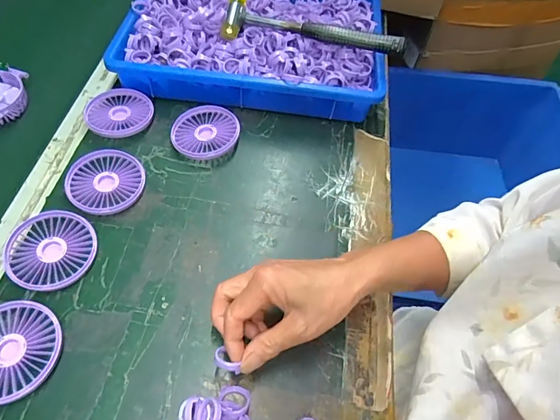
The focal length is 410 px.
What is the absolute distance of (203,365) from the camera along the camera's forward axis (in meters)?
0.38

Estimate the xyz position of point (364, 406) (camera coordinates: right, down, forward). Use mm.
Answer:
(74, 176, 376)

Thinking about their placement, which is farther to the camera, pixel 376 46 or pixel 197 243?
pixel 376 46

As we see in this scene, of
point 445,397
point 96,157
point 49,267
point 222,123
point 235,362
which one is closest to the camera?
point 445,397

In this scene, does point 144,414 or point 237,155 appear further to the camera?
point 237,155

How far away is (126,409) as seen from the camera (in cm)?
35.0

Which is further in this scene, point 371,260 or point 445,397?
point 371,260

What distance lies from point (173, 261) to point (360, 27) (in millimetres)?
423

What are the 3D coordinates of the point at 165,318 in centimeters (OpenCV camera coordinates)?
(-11.5, 10.7, 39.7)

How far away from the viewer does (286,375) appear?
1.268 ft

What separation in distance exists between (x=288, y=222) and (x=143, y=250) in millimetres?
165

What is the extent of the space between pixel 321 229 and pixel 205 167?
0.537 feet

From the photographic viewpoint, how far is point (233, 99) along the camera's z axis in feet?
1.76

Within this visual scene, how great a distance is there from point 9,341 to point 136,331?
11.1cm

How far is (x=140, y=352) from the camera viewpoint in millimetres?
377

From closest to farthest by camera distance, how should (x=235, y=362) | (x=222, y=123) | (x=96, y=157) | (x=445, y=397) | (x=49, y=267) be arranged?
(x=445, y=397)
(x=235, y=362)
(x=49, y=267)
(x=96, y=157)
(x=222, y=123)

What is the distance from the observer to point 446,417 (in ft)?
0.89

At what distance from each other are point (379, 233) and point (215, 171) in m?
0.21

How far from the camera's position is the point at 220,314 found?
1.190 ft

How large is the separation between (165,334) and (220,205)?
15.6cm

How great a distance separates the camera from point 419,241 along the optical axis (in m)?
0.38

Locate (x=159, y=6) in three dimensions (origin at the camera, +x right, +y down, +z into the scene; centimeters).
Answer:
(-17.9, -30.0, 57.8)

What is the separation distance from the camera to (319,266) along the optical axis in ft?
1.18
